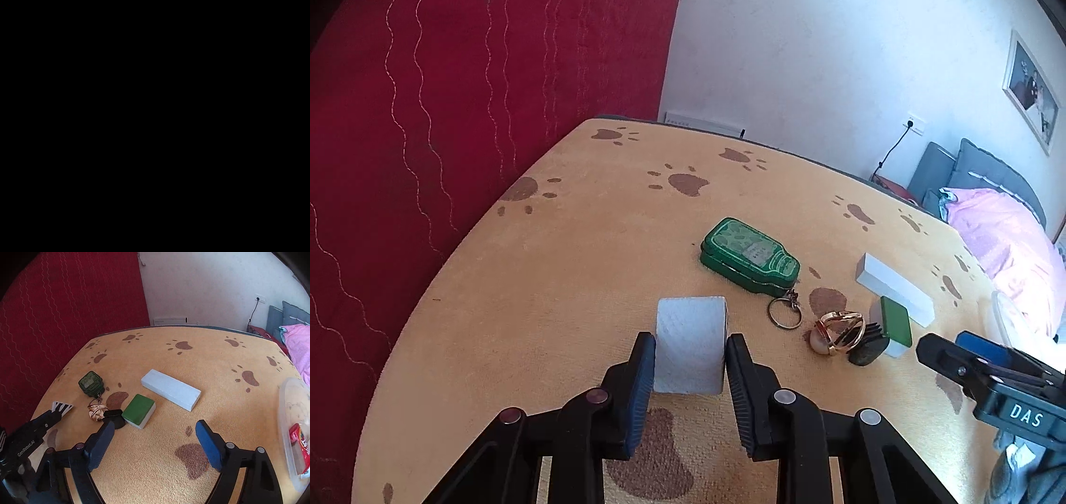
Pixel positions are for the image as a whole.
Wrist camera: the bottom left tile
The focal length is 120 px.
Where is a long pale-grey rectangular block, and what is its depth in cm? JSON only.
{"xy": [170, 390], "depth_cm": 16.8}
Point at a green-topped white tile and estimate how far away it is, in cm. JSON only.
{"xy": [139, 410], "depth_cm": 14.9}
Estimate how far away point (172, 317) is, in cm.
125.3
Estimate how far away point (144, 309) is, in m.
1.095
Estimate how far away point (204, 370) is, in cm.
20.4
